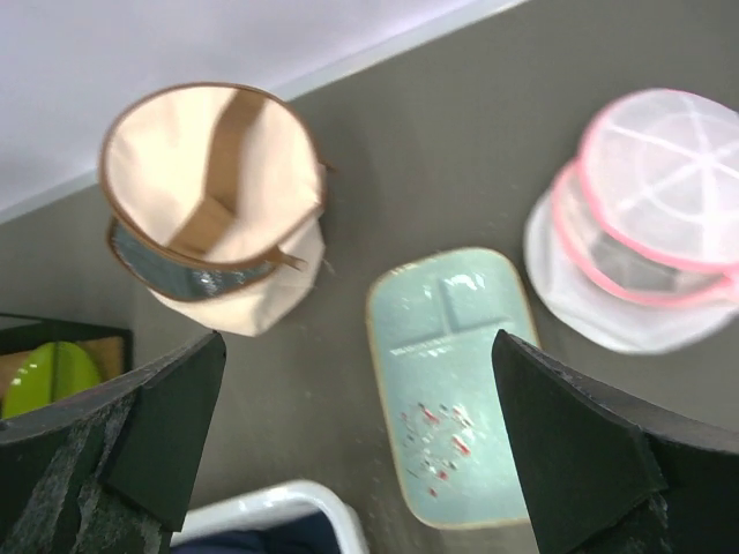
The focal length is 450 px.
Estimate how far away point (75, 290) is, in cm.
57.3
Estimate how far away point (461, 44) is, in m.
0.465
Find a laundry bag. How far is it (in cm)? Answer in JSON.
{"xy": [211, 167], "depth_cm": 35.2}
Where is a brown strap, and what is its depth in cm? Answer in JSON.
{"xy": [211, 218], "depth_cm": 33.9}
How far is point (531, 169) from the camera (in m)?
0.414
